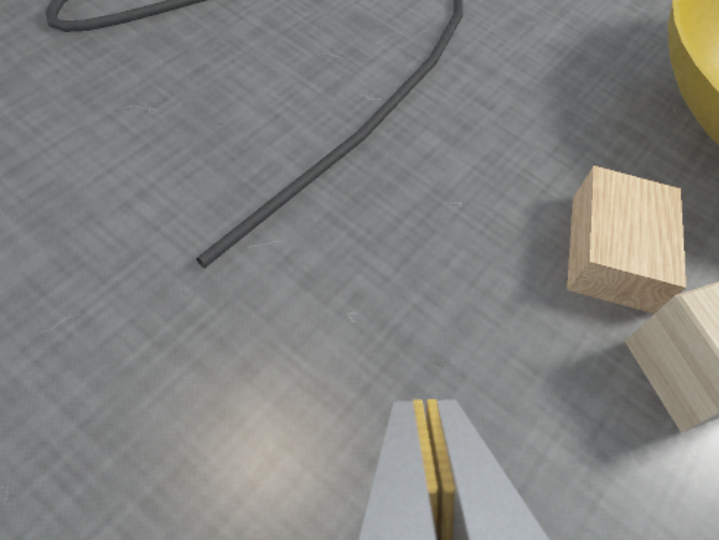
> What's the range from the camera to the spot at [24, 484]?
roughly 8.4 in
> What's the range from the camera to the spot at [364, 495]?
roughly 8.9 in
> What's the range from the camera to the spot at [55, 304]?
roughly 9.9 in
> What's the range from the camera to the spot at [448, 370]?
roughly 10.1 in
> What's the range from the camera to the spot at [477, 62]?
roughly 14.3 in
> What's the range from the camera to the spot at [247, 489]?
roughly 8.8 in
